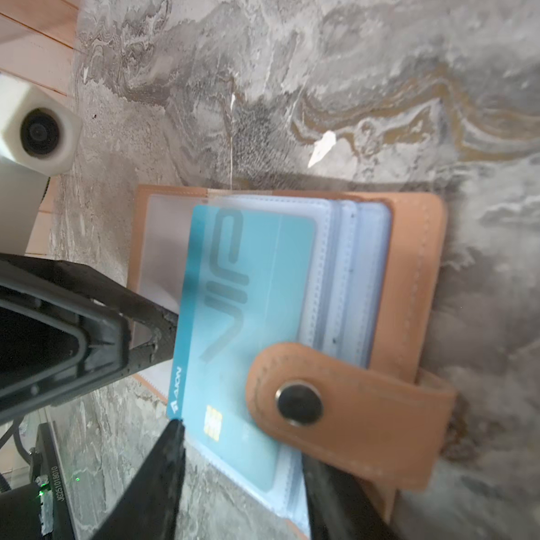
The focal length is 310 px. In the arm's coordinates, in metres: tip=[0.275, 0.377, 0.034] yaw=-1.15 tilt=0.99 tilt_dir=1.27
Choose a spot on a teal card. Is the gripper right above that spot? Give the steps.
Teal card: pixel (251, 285)
Where the gripper would land: (251, 435)
Offset right in the picture ≈ 0.001 m
Offset up in the picture ≈ 0.043 m
Picture right, in the arm's axes = (cos(yaw), sin(yaw)) = (cos(-1.15), sin(-1.15)) = (0.408, -0.913)
Picture up, in the arm's axes = (-sin(yaw), cos(yaw)) = (0.913, 0.408)
Move = offset right × picture right + offset up × picture up = 0.001 × (0.408, -0.913) + 0.043 × (0.913, 0.408) = (0.040, 0.017) m
Goal = tip + move = (0.275, 0.377) + (0.040, 0.017) = (0.315, 0.394) m
Length of the move = √(0.040² + 0.017²) = 0.043 m
Lined up (within 0.02 m)? 0.043 ≥ 0.02, so no
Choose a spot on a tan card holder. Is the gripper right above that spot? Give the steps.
Tan card holder: pixel (414, 276)
Where the gripper would land: (251, 435)
Offset right in the picture ≈ 0.046 m
Offset up in the picture ≈ 0.045 m
Picture right, in the arm's axes = (cos(yaw), sin(yaw)) = (cos(-1.15), sin(-1.15)) = (0.408, -0.913)
Picture up, in the arm's axes = (-sin(yaw), cos(yaw)) = (0.913, 0.408)
Move = offset right × picture right + offset up × picture up = 0.046 × (0.408, -0.913) + 0.045 × (0.913, 0.408) = (0.060, -0.024) m
Goal = tip + move = (0.275, 0.377) + (0.060, -0.024) = (0.335, 0.353) m
Length of the move = √(0.060² + (-0.024)²) = 0.065 m
Lined up (within 0.02 m)? 0.065 ≥ 0.02, so no
